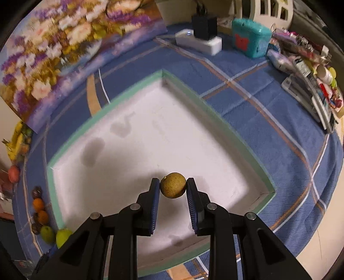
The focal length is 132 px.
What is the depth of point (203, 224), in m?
0.07
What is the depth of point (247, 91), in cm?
18.0
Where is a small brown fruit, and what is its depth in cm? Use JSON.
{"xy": [173, 184], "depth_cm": 11.4}
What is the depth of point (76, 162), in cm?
19.7
